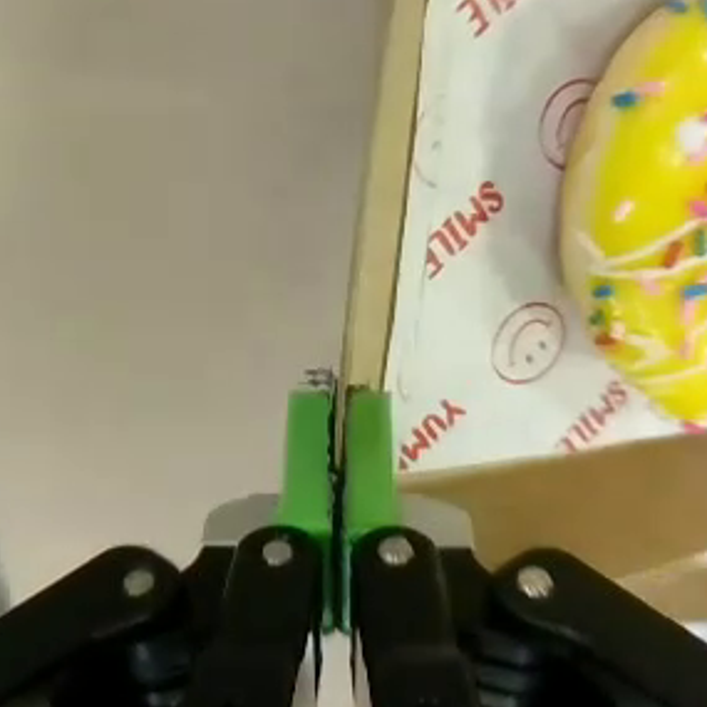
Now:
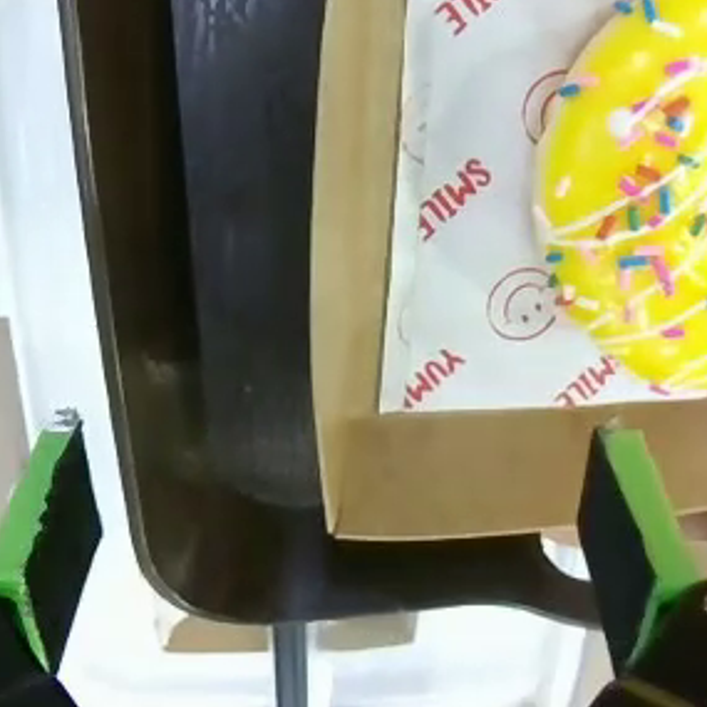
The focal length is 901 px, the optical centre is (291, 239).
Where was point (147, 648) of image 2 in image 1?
hidden
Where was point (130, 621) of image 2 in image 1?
hidden
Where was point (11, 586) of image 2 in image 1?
on the gripper
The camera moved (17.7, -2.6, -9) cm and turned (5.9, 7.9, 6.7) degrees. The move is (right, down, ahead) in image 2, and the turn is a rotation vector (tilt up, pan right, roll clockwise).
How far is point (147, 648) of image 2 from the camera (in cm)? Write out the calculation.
Same point in image 1: hidden, so can't triangulate
Estimated depth ≈ 49.1 cm
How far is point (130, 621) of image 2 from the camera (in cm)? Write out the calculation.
Same point in image 1: hidden, so can't triangulate
Estimated depth ≈ 48.5 cm
